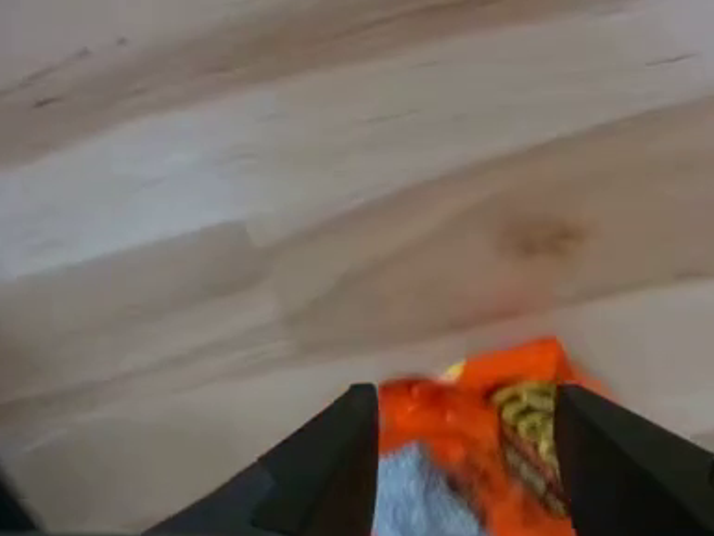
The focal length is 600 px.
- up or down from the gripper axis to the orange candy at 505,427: down
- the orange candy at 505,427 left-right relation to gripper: right
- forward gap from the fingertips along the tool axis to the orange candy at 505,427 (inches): 1.2
